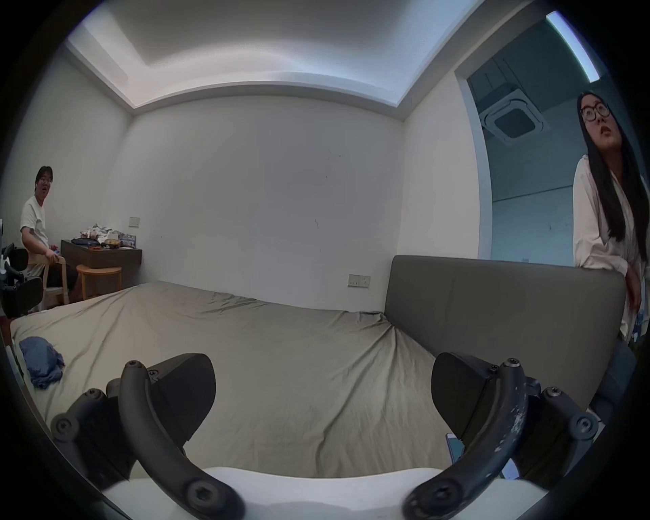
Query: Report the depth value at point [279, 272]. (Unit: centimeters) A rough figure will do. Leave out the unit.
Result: 142
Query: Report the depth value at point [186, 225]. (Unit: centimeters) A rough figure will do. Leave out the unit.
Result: 131
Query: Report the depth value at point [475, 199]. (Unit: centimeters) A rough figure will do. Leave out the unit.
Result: 72
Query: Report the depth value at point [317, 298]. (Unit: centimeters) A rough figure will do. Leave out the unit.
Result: 146
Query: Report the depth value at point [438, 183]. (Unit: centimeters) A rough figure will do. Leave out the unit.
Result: 102
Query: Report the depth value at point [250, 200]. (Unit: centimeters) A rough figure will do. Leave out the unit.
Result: 137
